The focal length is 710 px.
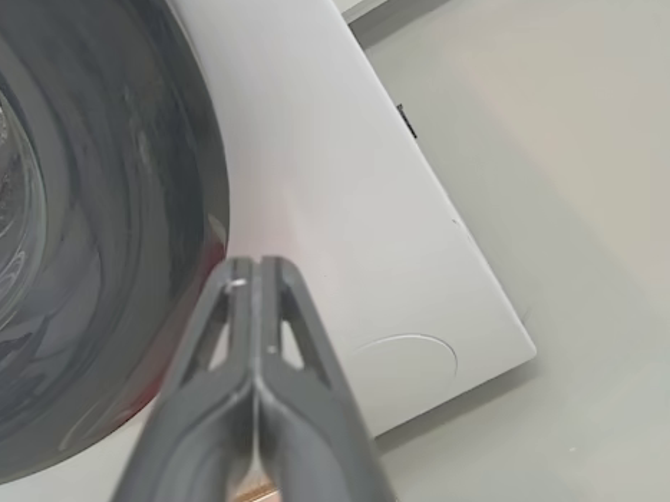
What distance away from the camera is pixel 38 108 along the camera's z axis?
36.5 cm

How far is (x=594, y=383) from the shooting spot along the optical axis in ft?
1.959

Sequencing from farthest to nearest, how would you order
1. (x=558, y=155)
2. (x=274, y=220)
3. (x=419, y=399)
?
(x=558, y=155)
(x=419, y=399)
(x=274, y=220)

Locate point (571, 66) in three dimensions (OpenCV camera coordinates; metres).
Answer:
(0.288, -0.226, 0.887)

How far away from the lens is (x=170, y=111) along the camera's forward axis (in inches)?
14.14

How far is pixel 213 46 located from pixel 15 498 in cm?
40.7

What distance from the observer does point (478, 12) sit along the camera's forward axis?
108.6 cm

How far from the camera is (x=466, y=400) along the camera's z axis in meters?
0.649

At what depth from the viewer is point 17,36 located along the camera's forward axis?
33.8cm

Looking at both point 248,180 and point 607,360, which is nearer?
point 248,180

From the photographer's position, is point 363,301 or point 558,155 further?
point 558,155

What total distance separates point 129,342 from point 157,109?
15.9 cm

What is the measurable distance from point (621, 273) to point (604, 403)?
5.28 inches

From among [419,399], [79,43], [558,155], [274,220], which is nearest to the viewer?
[79,43]

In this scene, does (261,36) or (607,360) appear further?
(607,360)

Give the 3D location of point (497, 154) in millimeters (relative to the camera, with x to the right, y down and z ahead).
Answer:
(190, -115, 851)

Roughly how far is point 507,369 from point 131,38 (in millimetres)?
408

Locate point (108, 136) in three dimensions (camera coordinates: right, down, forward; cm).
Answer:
(-12.1, -6.1, 36.9)

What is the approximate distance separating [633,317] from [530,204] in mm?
191

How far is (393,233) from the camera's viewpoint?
1.570ft

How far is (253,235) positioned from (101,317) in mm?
109

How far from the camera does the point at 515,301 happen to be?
69.4cm

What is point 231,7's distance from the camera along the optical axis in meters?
0.367
